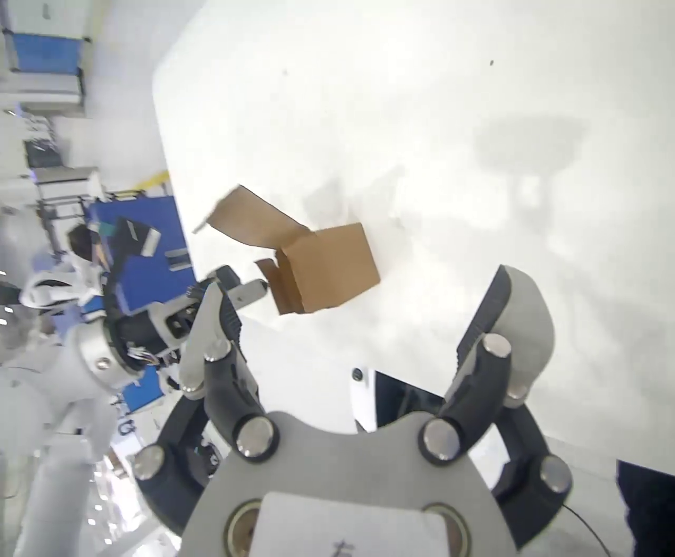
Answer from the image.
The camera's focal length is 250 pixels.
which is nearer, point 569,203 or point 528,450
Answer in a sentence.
The nearer one is point 528,450.
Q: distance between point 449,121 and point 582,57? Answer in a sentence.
The distance is about 0.096m.
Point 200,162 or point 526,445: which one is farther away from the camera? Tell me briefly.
Farther: point 200,162
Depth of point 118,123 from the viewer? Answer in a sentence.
Its depth is about 3.038m.
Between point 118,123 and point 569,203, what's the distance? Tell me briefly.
Estimated: 4.641m.
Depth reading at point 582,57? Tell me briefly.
0.159m.
